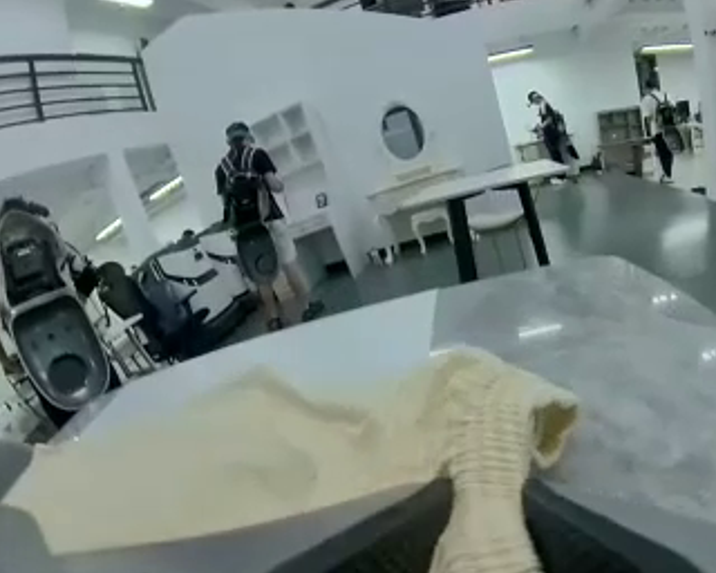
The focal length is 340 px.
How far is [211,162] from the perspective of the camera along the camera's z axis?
4.441 meters

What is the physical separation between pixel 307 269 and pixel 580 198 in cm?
345.4

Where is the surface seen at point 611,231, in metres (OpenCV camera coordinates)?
(2.107, -0.528, 2.321)

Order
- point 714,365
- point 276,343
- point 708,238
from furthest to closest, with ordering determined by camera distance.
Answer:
point 708,238 > point 276,343 > point 714,365

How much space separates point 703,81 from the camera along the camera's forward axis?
1638mm

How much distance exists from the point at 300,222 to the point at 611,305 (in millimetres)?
3796

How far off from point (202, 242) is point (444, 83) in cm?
316.1

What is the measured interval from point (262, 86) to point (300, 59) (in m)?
0.538

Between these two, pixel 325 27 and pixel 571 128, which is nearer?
pixel 325 27

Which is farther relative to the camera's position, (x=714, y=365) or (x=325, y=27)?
(x=325, y=27)

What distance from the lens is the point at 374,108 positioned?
3587mm

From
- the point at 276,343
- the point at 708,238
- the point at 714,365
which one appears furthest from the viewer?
the point at 708,238

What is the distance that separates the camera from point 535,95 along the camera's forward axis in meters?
4.611

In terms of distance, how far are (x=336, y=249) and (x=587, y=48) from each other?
5.373m

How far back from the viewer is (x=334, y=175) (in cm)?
386.4

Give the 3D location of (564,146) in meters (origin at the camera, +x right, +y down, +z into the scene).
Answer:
(3.179, -2.401, 4.612)

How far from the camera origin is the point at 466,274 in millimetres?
1644

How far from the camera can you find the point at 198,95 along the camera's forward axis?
4.175 m

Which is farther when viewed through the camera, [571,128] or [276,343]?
[571,128]

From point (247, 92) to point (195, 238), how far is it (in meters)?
1.748

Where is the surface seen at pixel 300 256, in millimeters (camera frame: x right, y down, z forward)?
(-661, -347, 4109)

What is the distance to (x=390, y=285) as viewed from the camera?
3.067m

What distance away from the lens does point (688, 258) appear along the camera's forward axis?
1.465m
